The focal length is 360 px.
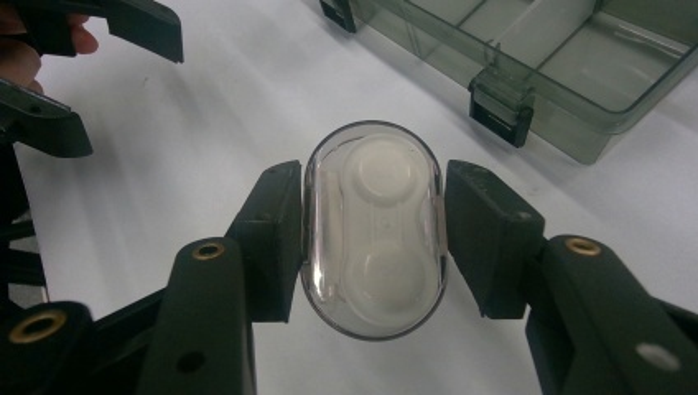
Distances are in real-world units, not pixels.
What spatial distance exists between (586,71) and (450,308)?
0.12m

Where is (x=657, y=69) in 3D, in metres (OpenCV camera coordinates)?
(0.125, -0.052, 0.144)

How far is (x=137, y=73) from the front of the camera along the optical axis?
280mm

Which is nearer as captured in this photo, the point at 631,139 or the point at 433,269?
the point at 433,269

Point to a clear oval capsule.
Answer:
[374, 231]

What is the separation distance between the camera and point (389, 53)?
19.7 cm

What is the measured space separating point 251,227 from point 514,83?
0.11 m

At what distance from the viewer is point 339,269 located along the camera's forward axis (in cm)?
8.7

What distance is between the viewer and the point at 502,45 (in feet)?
0.43

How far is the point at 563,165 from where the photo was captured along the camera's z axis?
0.14 m

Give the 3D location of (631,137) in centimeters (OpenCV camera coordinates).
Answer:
(11.1, -2.4, 14.0)

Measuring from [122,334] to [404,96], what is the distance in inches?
6.23

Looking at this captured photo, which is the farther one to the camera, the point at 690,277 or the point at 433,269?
the point at 690,277

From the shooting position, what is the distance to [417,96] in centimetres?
18.1

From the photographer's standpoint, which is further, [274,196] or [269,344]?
[269,344]

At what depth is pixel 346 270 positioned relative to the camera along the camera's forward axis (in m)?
0.09

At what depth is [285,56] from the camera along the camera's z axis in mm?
226

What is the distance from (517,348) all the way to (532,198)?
58 millimetres
